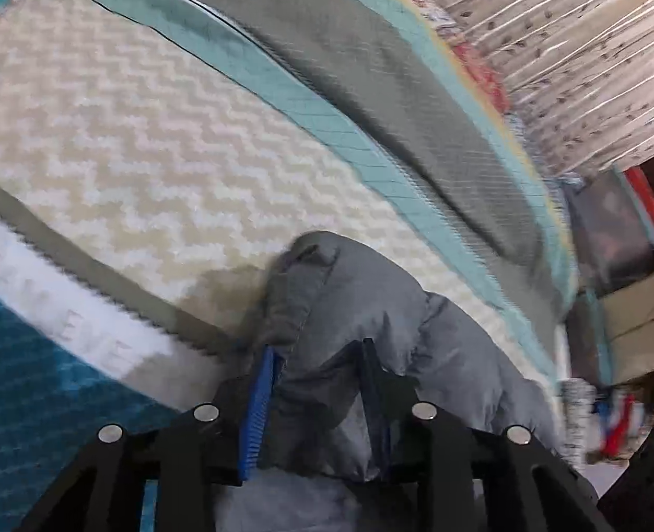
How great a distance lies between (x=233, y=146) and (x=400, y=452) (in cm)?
29.3

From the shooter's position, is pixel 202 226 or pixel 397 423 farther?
pixel 202 226

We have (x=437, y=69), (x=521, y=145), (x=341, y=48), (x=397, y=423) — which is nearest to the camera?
(x=397, y=423)

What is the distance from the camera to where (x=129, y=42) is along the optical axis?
0.251 metres

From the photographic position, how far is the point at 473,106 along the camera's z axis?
0.541 meters

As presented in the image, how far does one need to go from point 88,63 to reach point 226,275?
0.890 ft

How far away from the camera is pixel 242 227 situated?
256mm

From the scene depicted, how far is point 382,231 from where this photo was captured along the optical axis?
394mm

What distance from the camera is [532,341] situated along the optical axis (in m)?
0.624

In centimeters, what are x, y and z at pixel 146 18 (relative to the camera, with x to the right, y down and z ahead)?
(-22.8, -32.3, 27.4)

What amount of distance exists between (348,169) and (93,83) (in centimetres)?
31.5

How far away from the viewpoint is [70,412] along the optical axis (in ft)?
0.402

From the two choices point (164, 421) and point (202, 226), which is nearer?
point (164, 421)

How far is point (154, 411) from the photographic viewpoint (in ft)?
0.509

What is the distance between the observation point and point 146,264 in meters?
0.191

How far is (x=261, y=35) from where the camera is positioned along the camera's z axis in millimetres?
350

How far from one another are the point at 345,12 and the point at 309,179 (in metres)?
0.331

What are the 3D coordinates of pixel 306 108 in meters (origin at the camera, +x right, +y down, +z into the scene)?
(-0.026, -0.208, 0.391)

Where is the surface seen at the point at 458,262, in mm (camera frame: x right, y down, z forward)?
(220, -6, 509)

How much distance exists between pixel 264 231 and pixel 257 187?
0.156ft

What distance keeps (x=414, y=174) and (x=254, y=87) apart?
0.290 meters

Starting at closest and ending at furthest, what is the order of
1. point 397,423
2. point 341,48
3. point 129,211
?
point 397,423 → point 129,211 → point 341,48

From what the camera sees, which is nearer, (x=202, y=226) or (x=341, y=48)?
(x=202, y=226)
